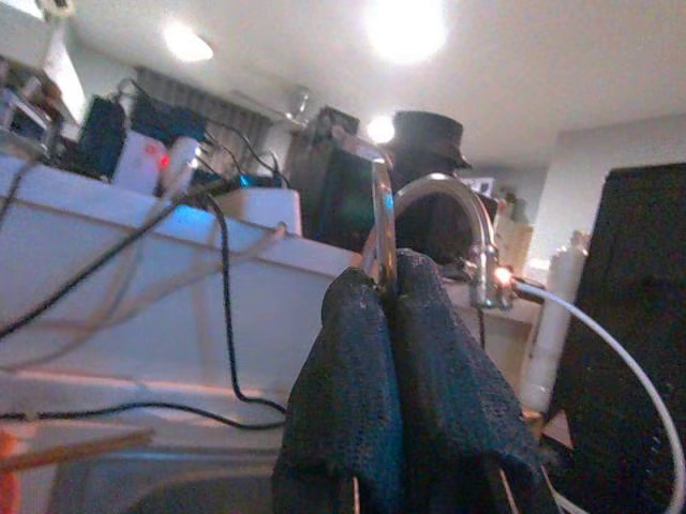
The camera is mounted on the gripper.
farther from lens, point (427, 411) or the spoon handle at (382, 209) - The spoon handle at (382, 209).
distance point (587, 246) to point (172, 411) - 0.565 m.
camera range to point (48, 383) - 0.416 m.
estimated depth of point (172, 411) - 0.472 m.
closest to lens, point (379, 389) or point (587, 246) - Point (379, 389).
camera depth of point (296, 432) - 0.061 m.
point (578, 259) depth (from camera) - 0.597 m.
